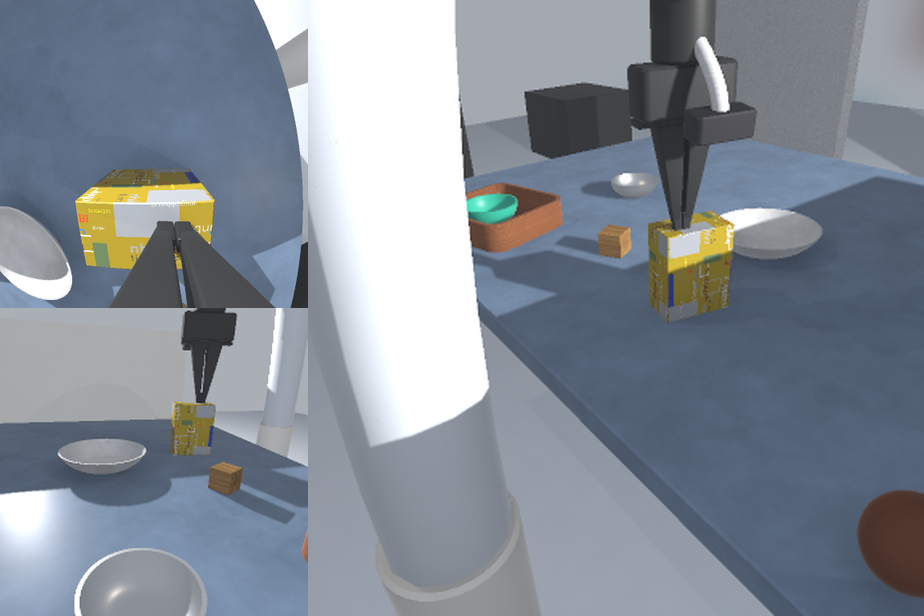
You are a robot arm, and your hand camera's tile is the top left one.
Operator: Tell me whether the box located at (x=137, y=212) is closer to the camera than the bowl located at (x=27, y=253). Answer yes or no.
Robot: yes
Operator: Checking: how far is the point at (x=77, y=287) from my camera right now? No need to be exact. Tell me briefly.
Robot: Somewhere near 9 inches.
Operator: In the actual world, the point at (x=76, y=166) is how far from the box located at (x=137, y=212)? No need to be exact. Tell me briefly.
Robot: Close to 5 inches.
